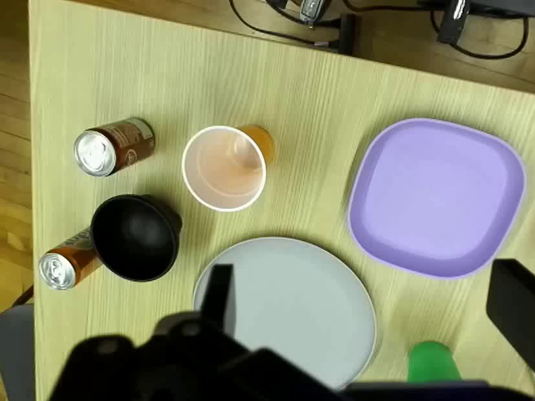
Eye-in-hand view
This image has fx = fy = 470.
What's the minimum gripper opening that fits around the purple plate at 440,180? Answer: 0.185 m
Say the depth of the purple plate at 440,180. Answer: 0.567 m
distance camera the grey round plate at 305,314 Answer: 0.670 m
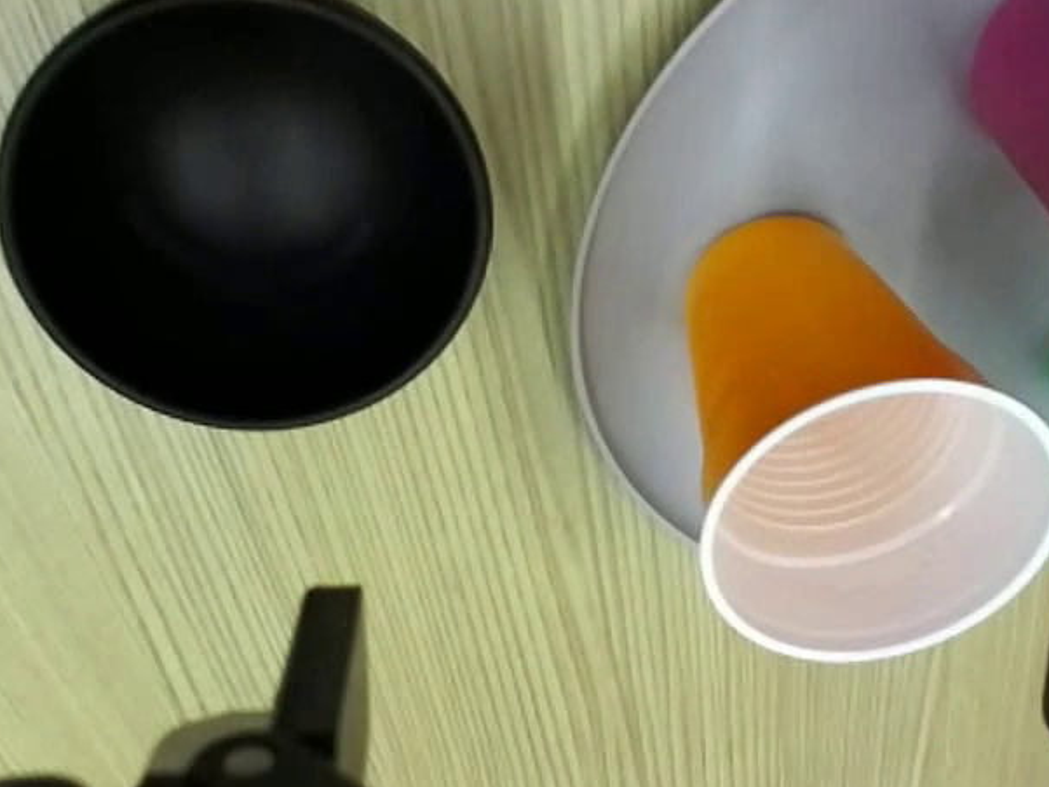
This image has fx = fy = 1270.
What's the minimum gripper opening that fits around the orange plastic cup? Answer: 0.113 m
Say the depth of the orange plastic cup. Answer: 0.378 m
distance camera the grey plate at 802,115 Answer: 0.376 m
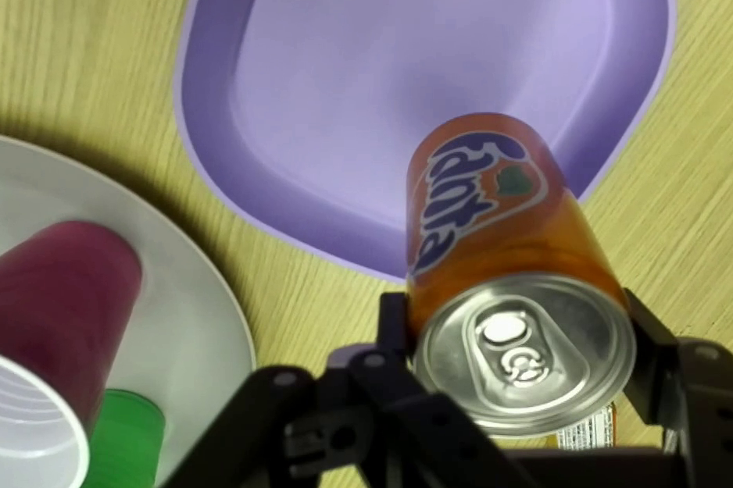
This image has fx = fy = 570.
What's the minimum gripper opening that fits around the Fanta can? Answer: 0.049 m
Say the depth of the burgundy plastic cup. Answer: 0.190 m
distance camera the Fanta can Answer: 0.133 m
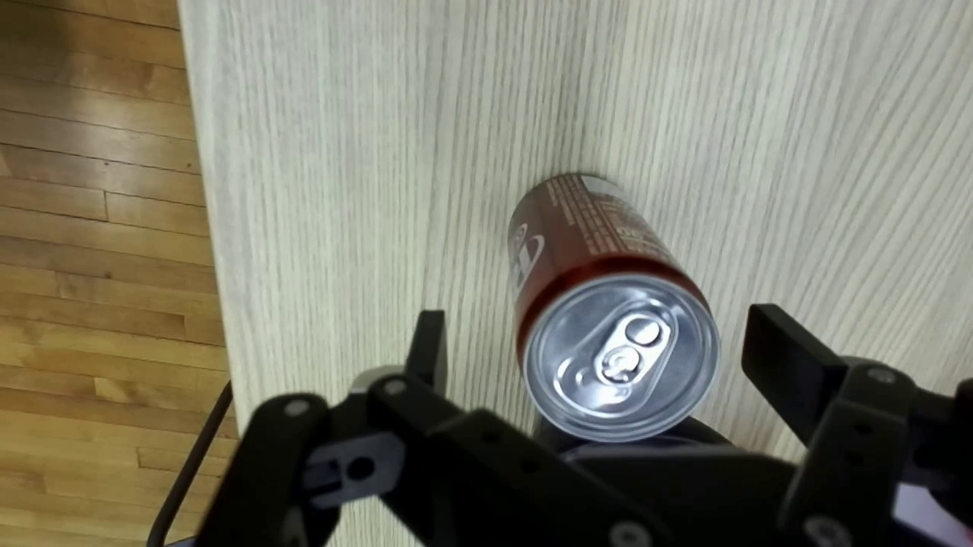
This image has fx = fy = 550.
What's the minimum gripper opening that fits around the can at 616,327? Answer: 0.049 m
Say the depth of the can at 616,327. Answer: 0.148 m
